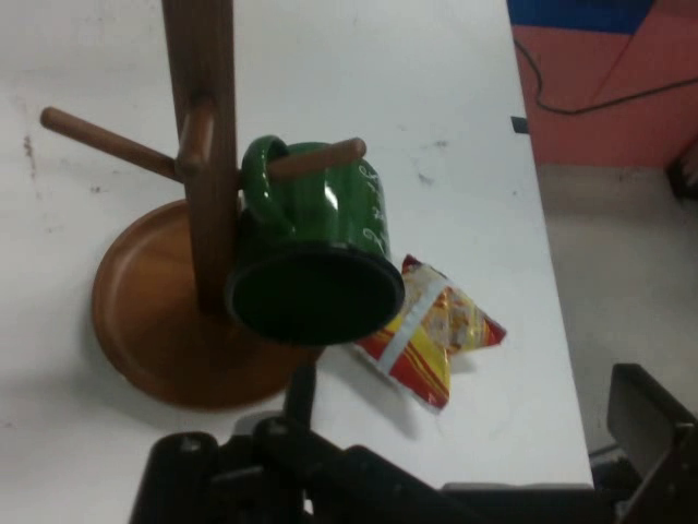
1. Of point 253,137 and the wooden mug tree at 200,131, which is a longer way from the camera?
Point 253,137
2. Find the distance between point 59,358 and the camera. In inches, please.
15.8 inches
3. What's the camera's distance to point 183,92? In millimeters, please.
247 millimeters
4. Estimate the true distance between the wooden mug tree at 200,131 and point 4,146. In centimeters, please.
32.2 centimeters
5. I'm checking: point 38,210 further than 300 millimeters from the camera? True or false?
True
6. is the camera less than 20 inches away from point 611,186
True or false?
False
